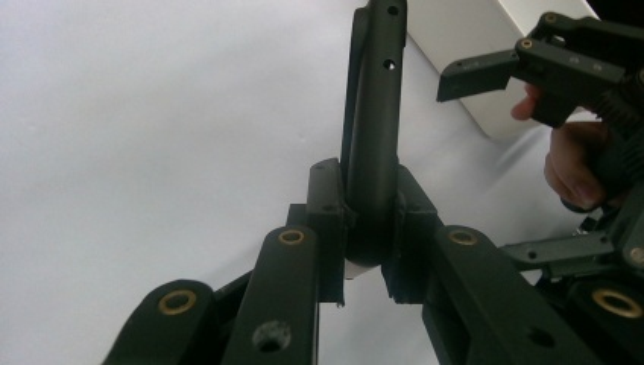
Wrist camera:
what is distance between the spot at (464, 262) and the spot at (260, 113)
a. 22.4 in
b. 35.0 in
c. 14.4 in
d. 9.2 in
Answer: d
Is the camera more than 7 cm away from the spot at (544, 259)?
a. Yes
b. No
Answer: a
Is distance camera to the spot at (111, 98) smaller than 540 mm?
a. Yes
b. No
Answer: a
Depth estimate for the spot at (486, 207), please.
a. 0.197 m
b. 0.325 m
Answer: b
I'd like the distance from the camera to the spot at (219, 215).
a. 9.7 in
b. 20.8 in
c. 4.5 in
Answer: a
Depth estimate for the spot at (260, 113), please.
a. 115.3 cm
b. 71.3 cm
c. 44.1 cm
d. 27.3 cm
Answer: d
